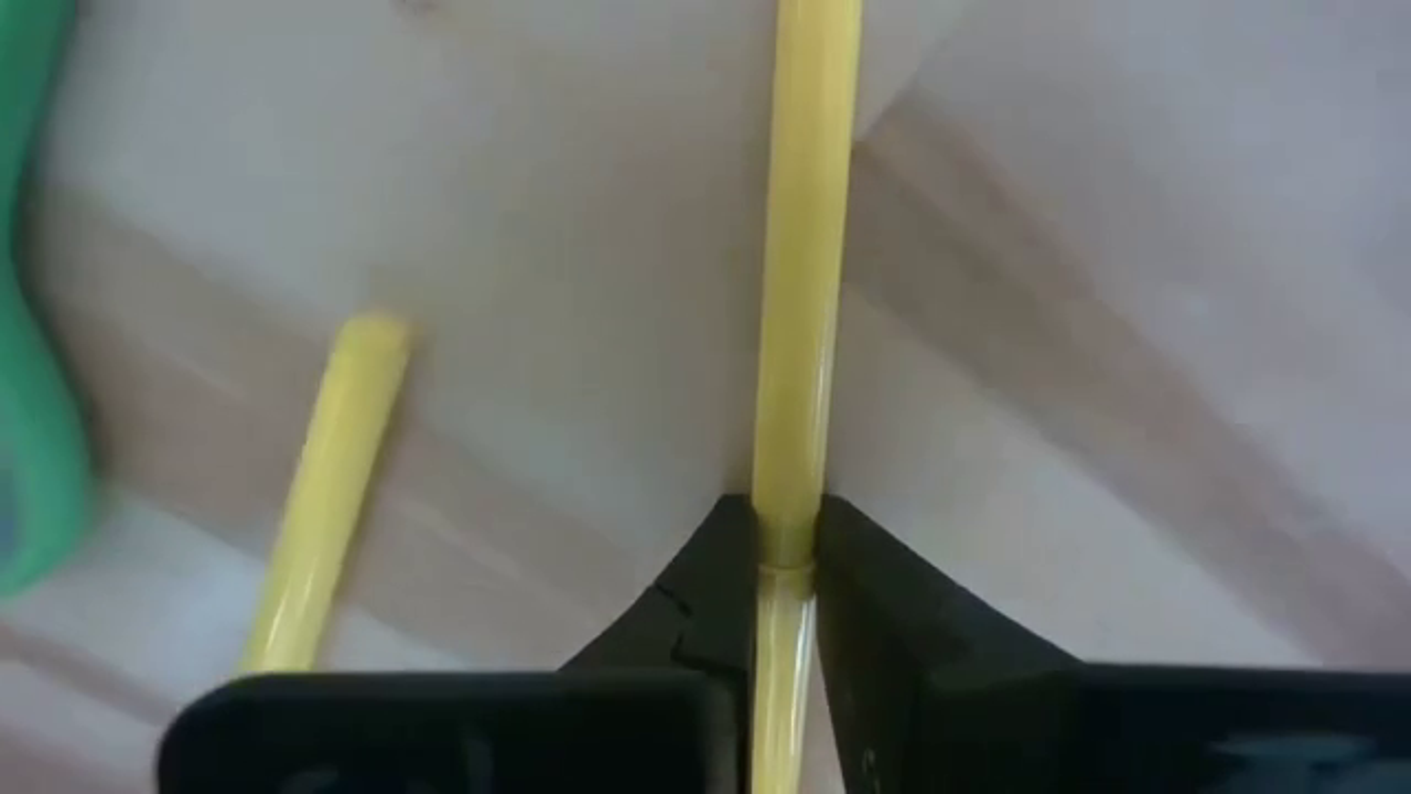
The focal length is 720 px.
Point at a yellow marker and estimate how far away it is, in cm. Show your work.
Position in the image: (364, 371)
Opposite edges: (292, 486), (360, 507)
Apparent span = sqrt((360 - 292)^2 + (507 - 486)^2) = 71 px
Real span ≈ 1.0 cm
Distance from the camera = focal length * real span / apparent span = 720 * 1.0 / 71 = 10.1 cm
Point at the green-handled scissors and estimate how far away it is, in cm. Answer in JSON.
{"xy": [47, 481], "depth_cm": 9.7}
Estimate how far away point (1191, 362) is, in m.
0.107
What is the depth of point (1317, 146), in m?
0.095
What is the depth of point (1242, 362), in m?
0.107
